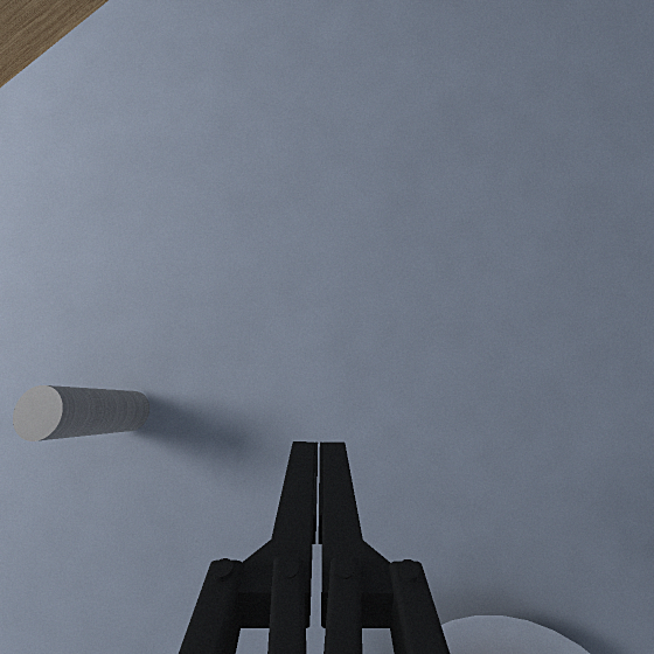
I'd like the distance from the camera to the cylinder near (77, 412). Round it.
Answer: 0.21 m
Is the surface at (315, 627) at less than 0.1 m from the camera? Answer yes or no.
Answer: no
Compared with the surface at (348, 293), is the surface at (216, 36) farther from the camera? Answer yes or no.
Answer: yes
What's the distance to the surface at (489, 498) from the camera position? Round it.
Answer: 0.23 m
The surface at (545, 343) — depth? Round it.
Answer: 0.25 m
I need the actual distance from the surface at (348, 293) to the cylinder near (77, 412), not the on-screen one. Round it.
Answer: 0.20 m
